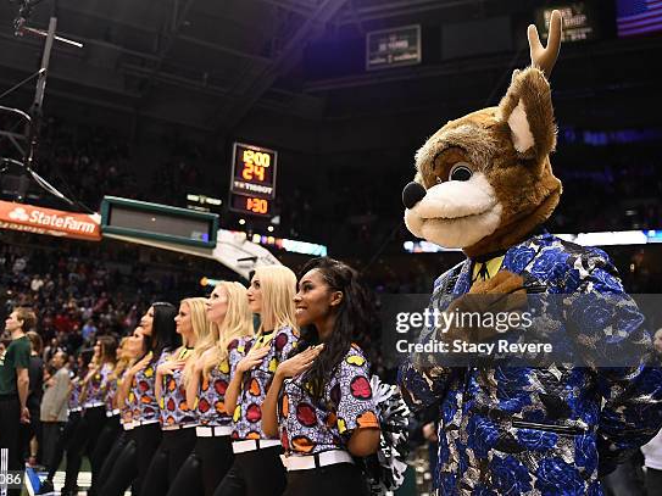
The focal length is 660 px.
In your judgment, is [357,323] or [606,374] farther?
[357,323]

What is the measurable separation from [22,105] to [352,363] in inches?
586

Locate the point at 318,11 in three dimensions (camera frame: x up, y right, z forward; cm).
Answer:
(530, -27, 1484)

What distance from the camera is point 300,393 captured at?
250 centimetres

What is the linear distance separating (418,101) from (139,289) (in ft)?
34.9

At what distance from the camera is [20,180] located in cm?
913

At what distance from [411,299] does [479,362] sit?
32cm

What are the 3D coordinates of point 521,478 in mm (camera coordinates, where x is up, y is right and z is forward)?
(-513, 424, 1488)

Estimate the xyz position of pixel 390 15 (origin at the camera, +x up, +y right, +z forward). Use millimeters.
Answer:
(6260, 1604, 17858)

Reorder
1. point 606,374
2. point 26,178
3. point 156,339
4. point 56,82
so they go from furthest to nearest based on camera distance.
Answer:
point 56,82
point 26,178
point 156,339
point 606,374

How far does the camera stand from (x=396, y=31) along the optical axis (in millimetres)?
18160

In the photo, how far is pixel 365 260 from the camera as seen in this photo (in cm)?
2230

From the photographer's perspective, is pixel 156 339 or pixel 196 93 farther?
pixel 196 93

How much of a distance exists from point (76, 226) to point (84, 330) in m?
8.98

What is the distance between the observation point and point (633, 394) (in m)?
1.55

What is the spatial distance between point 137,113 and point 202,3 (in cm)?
647

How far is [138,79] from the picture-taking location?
19.5 meters

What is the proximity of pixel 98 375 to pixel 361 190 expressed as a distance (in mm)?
17831

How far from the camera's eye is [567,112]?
68.6ft

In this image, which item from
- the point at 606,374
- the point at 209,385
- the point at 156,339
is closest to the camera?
the point at 606,374

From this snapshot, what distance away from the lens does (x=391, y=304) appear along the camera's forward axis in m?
1.87

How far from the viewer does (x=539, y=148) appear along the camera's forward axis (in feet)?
5.79

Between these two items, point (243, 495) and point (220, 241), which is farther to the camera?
point (220, 241)
